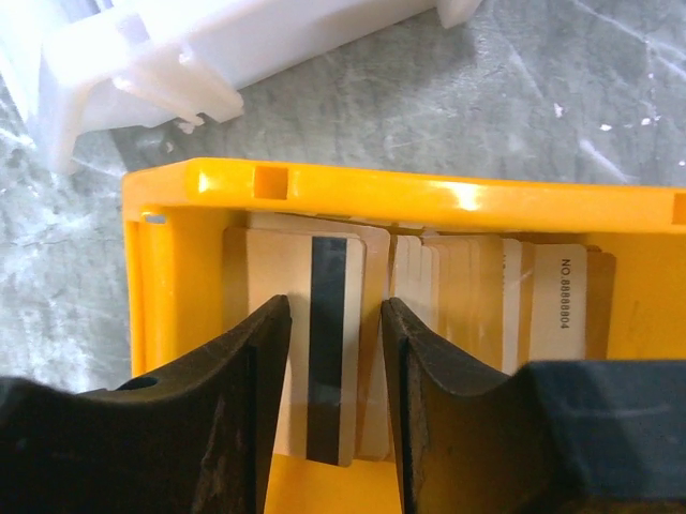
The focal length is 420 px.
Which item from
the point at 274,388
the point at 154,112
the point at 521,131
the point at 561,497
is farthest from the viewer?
the point at 521,131

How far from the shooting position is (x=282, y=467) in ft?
0.50

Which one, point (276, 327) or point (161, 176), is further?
point (276, 327)

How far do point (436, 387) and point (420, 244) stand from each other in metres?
0.08

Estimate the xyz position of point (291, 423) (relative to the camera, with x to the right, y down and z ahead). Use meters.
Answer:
(-0.022, 0.061, 0.150)

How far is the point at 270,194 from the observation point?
0.09 m

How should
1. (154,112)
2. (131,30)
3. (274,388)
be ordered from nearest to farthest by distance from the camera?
1. (131,30)
2. (274,388)
3. (154,112)

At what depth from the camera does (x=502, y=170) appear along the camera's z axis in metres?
0.17

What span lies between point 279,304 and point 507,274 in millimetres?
78

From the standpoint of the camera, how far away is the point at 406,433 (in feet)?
0.30

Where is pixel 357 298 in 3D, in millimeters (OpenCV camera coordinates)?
(2, 15, 145)

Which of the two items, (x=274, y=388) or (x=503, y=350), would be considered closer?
(x=274, y=388)

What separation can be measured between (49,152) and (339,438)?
0.13m

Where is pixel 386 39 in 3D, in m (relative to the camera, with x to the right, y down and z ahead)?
(0.013, -0.081, 0.158)

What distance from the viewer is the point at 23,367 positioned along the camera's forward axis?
0.17 metres

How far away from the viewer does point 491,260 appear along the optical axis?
14.5cm

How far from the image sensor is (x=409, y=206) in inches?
3.48

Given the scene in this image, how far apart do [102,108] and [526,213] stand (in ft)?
0.39

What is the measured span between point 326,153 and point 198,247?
61mm

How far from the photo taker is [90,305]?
0.555 ft

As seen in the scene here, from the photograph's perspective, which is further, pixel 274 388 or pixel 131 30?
pixel 274 388

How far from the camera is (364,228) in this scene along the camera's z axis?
144mm
